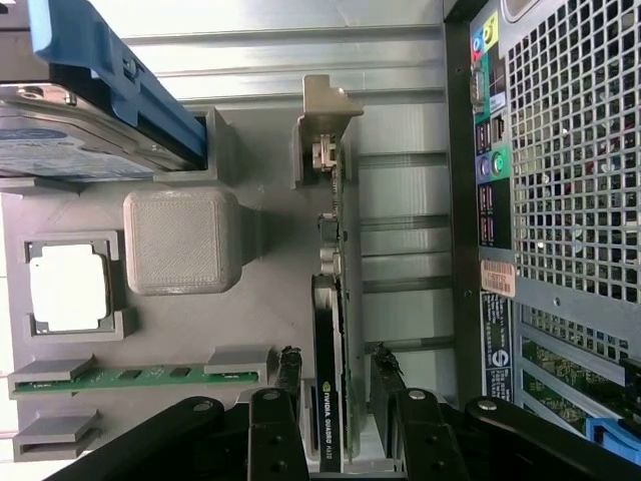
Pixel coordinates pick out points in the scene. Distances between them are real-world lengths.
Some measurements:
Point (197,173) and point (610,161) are 17.6 centimetres apart.
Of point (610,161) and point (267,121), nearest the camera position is point (610,161).
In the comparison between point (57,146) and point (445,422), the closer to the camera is point (445,422).
